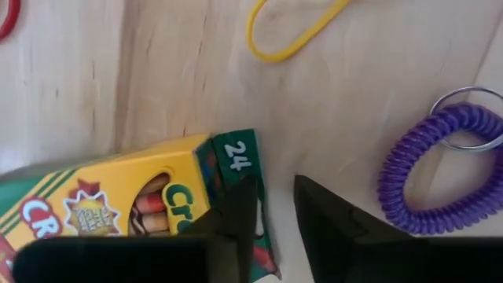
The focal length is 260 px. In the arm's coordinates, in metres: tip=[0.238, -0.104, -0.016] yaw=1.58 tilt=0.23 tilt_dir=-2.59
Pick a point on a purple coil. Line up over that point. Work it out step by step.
Purple coil: pixel (467, 117)
Going straight down, the gripper lands at: (277, 185)
Error right in the image: about 0.071 m
Error up in the image: about 0.030 m
Image right, in the arm's axes = (cos(yaw), sin(yaw)) = (cos(1.58), sin(1.58)) = (-0.009, 1.000)
Image up, in the arm's axes = (-sin(yaw), cos(yaw)) = (-1.000, -0.009)
Move = error right * image right + error up * image up = 0.071 * (-0.009, 1.000) + 0.030 * (-1.000, -0.009) = (-0.031, 0.071) m
Target = tip + move = (0.238, -0.104) + (-0.031, 0.071) = (0.207, -0.033) m
Length of the move = sqrt((-0.031)^2 + 0.071^2) = 0.077 m
Lined up before the move (within 0.02 m)? 0.077 >= 0.02, so no
